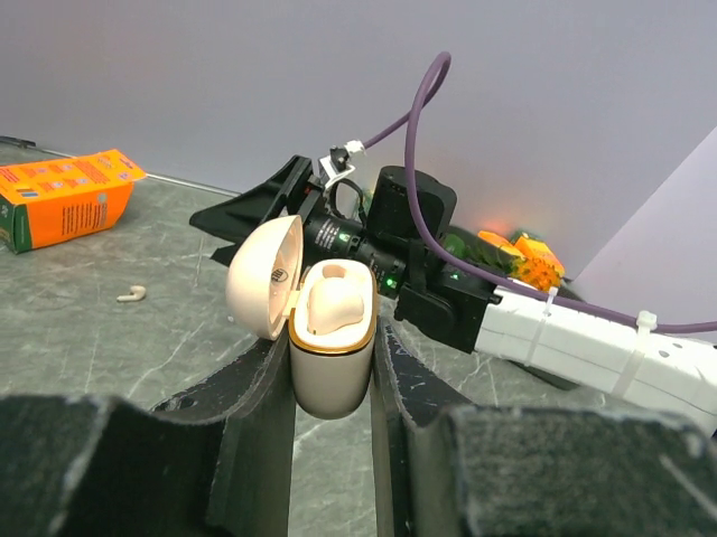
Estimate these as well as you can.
Estimate the distance between the camera and the beige earbud located at (334, 301).
Close to 110 mm.
Looking at the beige earbud located at (334, 301), how wide is it?
I'd estimate 14 mm.
distance camera the beige charging case
I'd estimate 103 mm.
